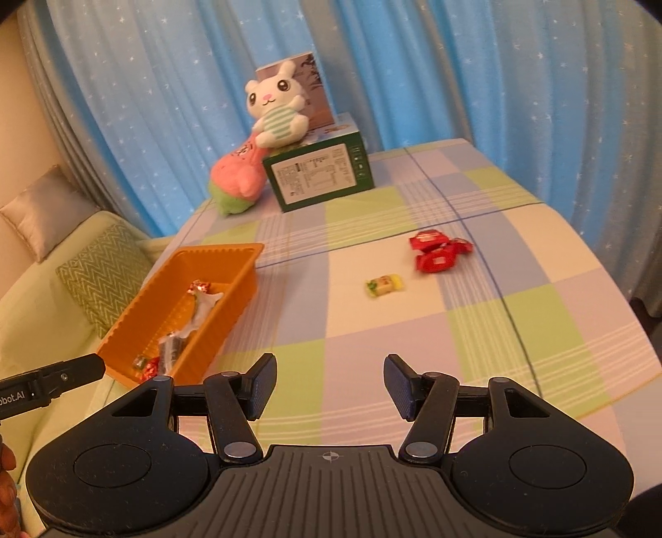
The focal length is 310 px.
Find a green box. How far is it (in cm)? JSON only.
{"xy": [319, 173], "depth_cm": 59.3}
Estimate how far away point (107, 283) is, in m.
1.064
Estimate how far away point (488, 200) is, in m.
0.477
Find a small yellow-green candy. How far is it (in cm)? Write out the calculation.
Location: (384, 285)
Opposite edges: (366, 290), (401, 280)
Size in pixels = √((401 − 366)² + (290 − 280)²) = 36 px
True size ≈ 4.9 cm
Depth = focal length × true size / size in pixels = 310 × 4.9 / 36 = 42.2 cm
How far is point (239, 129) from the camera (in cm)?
91.5
